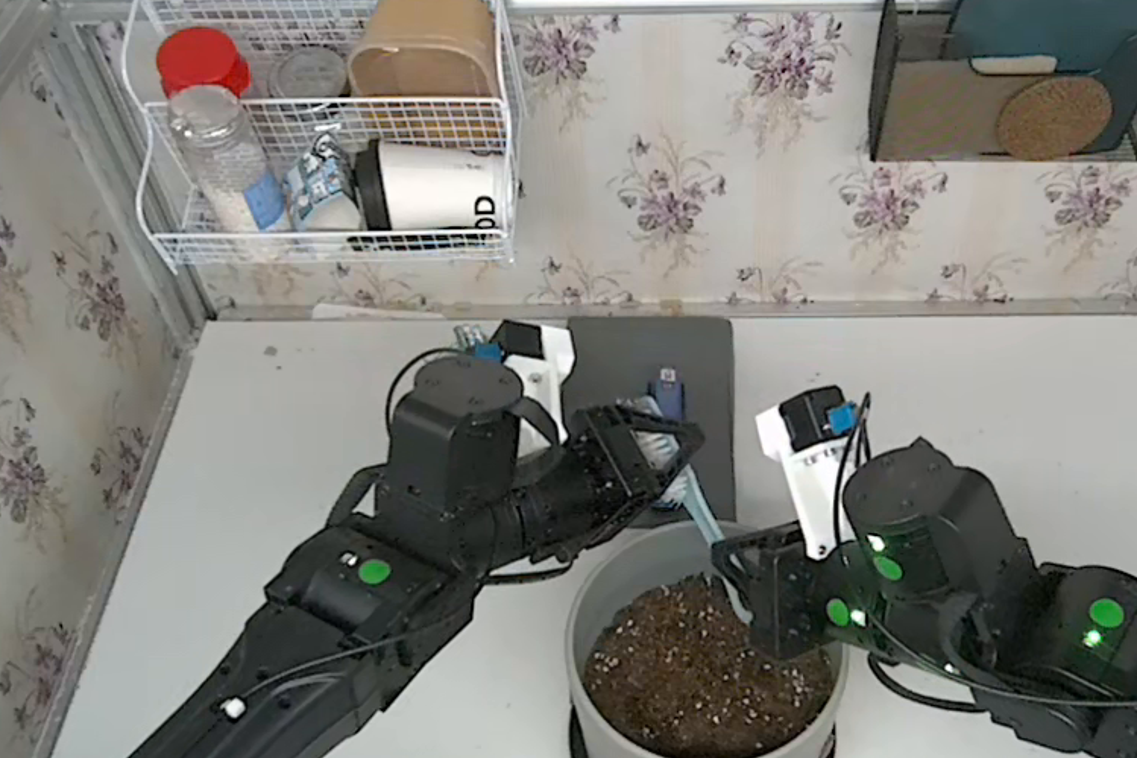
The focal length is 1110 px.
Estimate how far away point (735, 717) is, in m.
0.820
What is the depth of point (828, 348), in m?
1.202
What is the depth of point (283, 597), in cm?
53.1
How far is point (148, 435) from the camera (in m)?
1.169
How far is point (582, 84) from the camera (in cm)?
107.3
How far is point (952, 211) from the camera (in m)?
1.188
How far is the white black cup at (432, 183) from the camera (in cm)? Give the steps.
Physical size ≈ 12.3 cm
Edge pixels: (357, 183), (506, 183)
Size in pixels = 506 − 357 = 149 px
Depth = focal length × physical size / size in pixels = 1110 × 12.3 / 149 = 91.6 cm
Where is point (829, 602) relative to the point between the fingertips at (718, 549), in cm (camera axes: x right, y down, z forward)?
5.8, 1.6, -10.6
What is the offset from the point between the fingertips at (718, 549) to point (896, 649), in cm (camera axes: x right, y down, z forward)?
8.9, 3.6, -13.4
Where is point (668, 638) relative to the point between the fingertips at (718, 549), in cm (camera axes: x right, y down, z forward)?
-3.5, 8.9, 15.6
